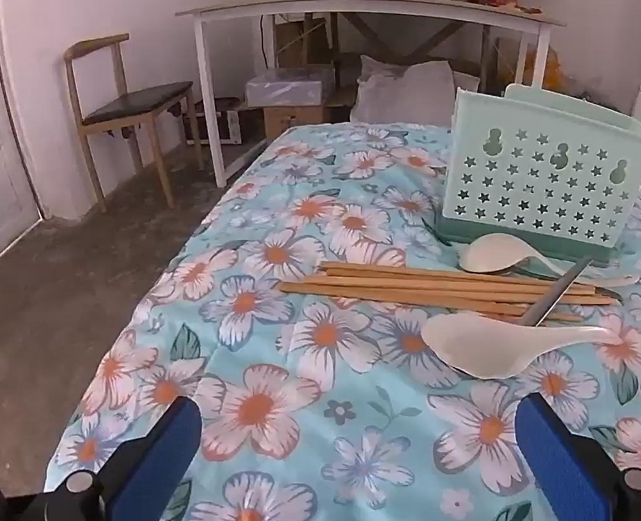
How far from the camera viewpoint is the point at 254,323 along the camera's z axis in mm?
262

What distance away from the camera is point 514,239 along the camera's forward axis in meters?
0.31

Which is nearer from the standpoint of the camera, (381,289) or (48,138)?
(381,289)

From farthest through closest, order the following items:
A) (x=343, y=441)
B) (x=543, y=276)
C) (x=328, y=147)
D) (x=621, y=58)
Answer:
(x=621, y=58), (x=328, y=147), (x=543, y=276), (x=343, y=441)

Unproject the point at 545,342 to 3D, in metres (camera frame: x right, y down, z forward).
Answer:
(0.154, 0.055, 0.237)

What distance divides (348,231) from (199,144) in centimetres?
155.7

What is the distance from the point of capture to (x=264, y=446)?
0.20 meters

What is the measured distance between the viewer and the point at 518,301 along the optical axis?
27.5 cm

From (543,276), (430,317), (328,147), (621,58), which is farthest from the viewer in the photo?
(621,58)

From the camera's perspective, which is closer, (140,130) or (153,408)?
(153,408)

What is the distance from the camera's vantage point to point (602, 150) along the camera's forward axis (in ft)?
0.83

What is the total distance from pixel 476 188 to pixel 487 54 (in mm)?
1677

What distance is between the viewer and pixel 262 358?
0.25 meters

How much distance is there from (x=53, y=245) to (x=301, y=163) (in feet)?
4.43

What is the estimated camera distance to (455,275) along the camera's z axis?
295 millimetres

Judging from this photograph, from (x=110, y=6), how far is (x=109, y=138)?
61.5cm

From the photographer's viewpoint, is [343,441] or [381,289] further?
[381,289]

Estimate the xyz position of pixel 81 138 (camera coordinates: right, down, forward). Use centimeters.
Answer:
(-92.2, -47.7, 126.2)

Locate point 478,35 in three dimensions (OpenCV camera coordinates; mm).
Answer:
(811, -1234, 1755)

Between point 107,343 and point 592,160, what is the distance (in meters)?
1.07

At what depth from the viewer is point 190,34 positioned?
180.6 cm

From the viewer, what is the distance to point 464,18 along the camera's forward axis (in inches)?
35.11
